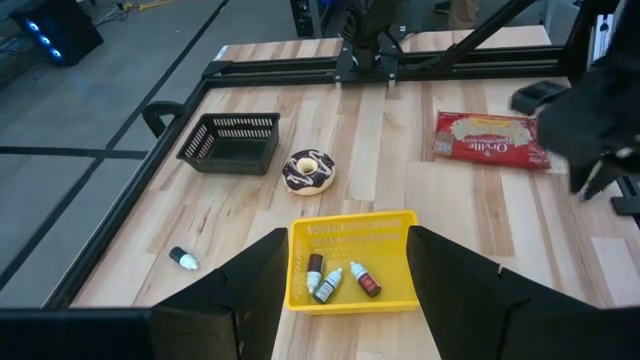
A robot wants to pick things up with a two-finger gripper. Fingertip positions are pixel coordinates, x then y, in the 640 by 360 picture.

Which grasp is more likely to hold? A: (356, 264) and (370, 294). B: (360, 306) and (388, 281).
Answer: B

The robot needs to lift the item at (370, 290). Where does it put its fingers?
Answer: [[350, 290], [374, 270]]

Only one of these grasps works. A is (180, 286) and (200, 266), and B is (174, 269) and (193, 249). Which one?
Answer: B

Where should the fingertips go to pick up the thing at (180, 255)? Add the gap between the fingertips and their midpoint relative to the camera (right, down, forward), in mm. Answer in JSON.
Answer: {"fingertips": [[175, 272], [195, 250]], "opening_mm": 39, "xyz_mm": [-194, 111, 461]}

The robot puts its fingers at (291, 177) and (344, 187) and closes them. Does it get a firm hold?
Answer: No

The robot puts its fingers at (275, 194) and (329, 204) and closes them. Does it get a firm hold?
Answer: No

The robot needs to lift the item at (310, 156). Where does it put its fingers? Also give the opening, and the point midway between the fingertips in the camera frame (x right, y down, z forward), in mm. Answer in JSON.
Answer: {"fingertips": [[283, 184], [337, 168]], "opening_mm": 90, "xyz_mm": [-18, -10, 519]}

